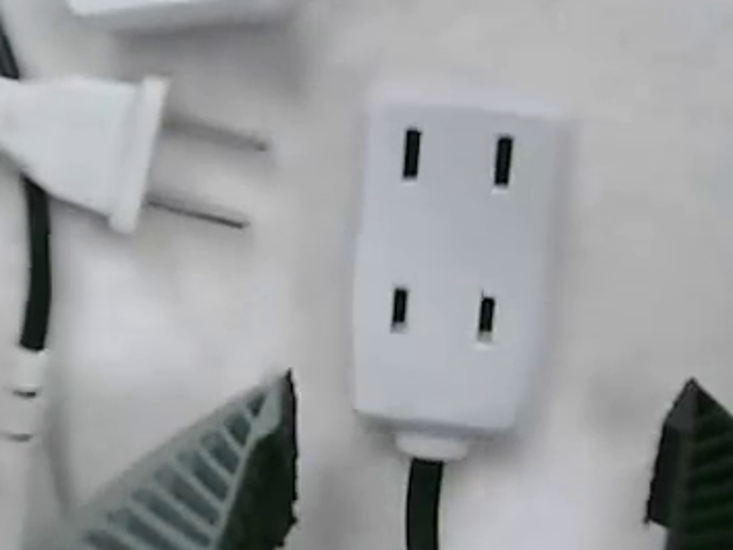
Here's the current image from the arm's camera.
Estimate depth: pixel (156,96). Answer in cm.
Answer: Around 12.4 centimetres.
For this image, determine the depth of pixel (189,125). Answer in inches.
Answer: Around 5.2 inches.
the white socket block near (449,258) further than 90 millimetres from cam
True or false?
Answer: true
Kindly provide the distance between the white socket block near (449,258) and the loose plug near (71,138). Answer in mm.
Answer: 55 millimetres
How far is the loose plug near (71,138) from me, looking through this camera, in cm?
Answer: That's 12.6 centimetres.
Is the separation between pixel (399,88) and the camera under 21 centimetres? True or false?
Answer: true
